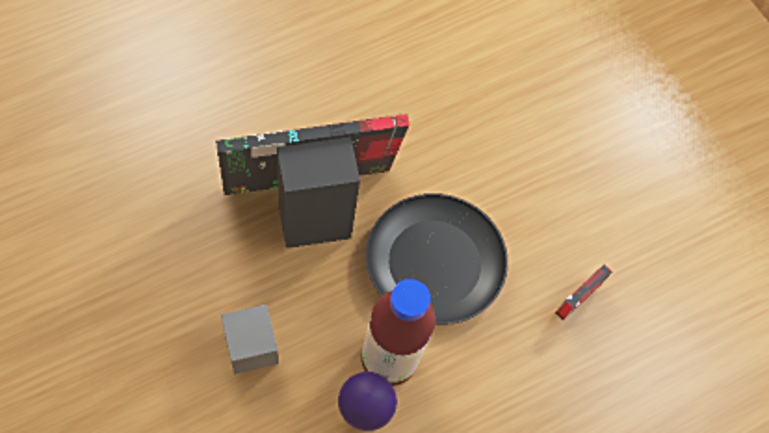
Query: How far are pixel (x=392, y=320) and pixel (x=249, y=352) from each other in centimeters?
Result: Around 16 centimetres.
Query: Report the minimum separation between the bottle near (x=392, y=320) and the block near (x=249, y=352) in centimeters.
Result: Around 8 centimetres.
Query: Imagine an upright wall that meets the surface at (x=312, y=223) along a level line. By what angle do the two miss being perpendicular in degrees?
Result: Around 90°.
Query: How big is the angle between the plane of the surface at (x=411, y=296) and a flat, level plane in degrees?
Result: Around 0°.
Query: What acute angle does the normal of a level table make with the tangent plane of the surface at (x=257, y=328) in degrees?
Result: Around 90°.
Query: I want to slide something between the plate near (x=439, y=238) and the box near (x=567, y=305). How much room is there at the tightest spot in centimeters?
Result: Around 6 centimetres.
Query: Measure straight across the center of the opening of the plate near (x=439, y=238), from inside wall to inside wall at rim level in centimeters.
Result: Around 13 centimetres.
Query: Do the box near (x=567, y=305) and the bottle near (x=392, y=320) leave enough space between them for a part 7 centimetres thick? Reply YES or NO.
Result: YES.
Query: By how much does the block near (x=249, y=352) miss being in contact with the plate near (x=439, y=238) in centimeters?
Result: Around 11 centimetres.
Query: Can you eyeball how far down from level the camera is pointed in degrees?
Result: Around 64°.
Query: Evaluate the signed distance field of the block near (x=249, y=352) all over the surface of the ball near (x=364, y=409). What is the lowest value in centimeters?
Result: Around 6 centimetres.
